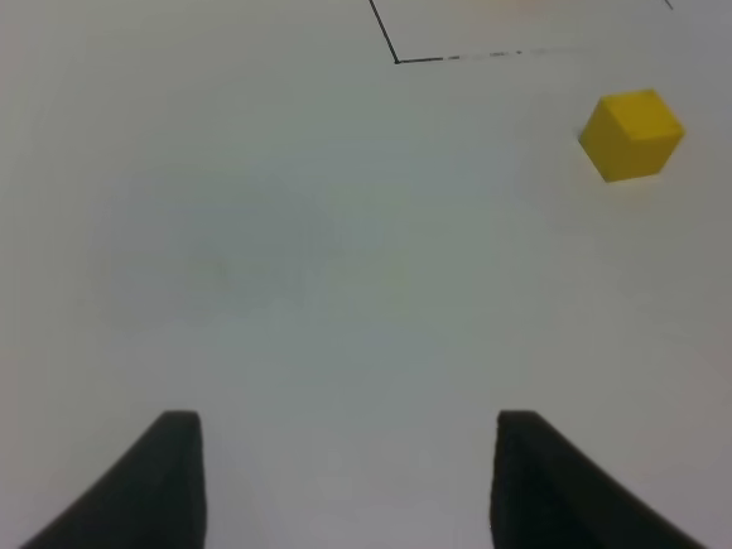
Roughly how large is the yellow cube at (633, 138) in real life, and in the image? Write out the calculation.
Physical span ~ 5.7 cm
Opposite edges: (605, 97), (656, 172)
Span in pixels = sqrt((656 - 605)**2 + (172 - 97)**2) = 91 px
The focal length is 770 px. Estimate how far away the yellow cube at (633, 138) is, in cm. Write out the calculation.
Distance from the camera = focal length * physical span / span in pixels = 770 * 5.7 / 91 = 48.2 cm
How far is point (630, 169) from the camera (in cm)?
47.9
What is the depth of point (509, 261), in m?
0.442
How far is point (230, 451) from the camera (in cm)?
36.5
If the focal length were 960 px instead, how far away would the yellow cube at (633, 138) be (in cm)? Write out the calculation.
Distance from the camera = focal length * physical span / span in pixels = 960 * 5.7 / 91 = 60.1 cm
